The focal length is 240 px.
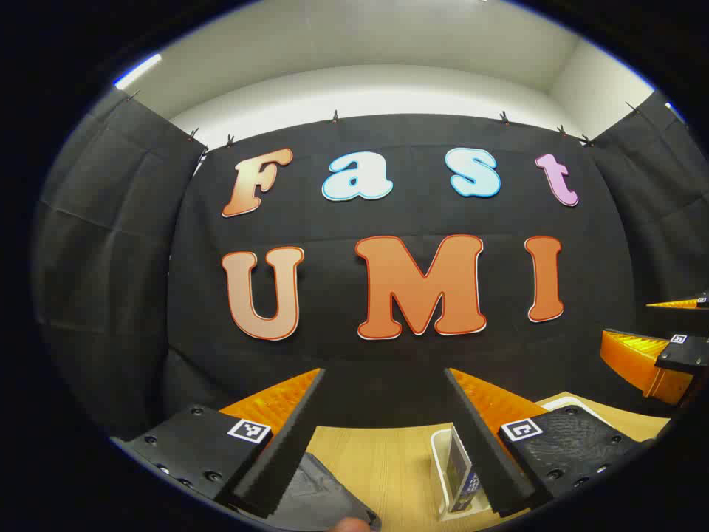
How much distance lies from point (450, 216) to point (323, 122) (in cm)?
66.5

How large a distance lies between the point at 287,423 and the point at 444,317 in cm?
63.5

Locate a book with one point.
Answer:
[459, 473]

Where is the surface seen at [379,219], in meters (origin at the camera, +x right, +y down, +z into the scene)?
(0.073, -0.161, 0.700)

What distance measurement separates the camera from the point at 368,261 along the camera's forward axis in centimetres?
67.8

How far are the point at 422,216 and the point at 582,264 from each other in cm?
68.3

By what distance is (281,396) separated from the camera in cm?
10.1

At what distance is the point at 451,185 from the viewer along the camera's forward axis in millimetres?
687

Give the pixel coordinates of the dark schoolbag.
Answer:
(312, 495)

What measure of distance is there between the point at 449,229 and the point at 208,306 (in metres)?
0.887

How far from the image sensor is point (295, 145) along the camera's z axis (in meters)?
0.797

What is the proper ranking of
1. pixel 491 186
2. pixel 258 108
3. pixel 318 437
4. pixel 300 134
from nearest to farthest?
1. pixel 318 437
2. pixel 491 186
3. pixel 300 134
4. pixel 258 108

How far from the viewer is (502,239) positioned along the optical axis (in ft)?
2.097

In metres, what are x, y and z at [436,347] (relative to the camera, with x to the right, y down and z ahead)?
(0.241, 0.278, 0.637)

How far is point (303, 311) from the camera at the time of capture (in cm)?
69.2

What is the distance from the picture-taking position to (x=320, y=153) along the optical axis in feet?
2.544

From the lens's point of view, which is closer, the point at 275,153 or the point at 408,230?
the point at 408,230

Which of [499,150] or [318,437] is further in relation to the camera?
[499,150]

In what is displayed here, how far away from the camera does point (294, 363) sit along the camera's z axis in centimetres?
68.4
